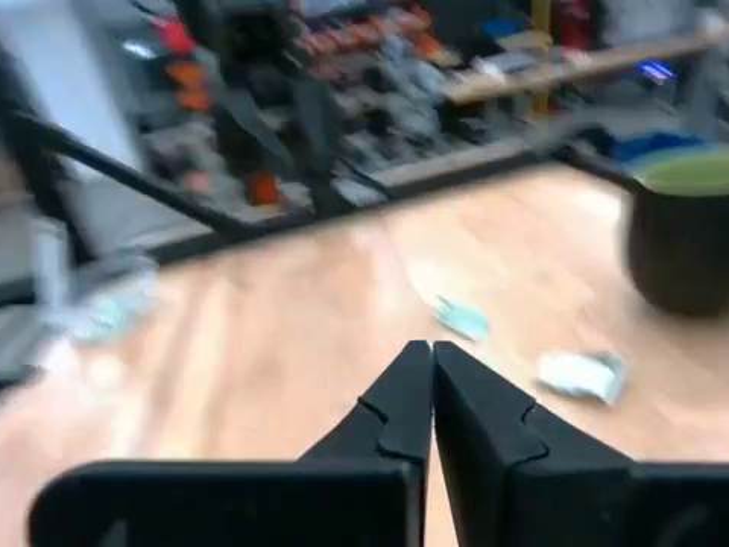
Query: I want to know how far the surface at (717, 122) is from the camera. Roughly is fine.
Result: Approx. 2.80 metres.
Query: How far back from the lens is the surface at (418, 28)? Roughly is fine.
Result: Approx. 2.05 metres.
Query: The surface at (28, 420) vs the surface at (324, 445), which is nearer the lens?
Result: The surface at (324, 445).
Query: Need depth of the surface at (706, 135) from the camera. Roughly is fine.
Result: Approx. 2.83 metres.
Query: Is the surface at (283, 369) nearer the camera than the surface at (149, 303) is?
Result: Yes.
